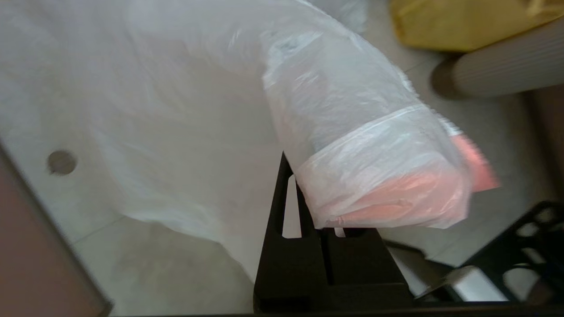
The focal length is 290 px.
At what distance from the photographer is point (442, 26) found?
2.673ft

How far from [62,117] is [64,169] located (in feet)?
0.417

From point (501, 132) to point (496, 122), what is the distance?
0.043 meters

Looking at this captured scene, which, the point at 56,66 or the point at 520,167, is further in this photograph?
the point at 520,167

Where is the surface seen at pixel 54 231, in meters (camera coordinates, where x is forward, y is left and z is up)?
(0.660, 0.526, -0.169)

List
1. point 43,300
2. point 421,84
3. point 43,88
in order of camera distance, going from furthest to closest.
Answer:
point 421,84
point 43,88
point 43,300

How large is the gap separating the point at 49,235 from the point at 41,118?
0.901 ft

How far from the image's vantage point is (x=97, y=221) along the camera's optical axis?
711mm

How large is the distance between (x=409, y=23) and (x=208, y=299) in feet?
3.209

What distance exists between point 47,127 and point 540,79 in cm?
119.6

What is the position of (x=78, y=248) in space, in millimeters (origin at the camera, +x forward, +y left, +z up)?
(703, 502, -222)

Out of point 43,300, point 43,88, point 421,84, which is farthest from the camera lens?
point 421,84

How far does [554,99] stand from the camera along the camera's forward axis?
3.246ft

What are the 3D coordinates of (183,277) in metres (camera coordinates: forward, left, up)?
(0.760, 0.263, -0.316)

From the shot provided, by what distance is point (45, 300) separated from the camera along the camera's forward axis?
21.18 inches

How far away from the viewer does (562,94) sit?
3.171 ft

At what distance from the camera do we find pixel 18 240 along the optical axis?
1.823ft

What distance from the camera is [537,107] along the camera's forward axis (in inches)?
40.91

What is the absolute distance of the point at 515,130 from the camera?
1.054m

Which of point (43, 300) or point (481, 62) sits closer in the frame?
point (43, 300)

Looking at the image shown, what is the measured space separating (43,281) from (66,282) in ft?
0.213

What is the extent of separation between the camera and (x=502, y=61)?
73.6 cm

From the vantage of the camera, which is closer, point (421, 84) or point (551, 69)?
point (551, 69)
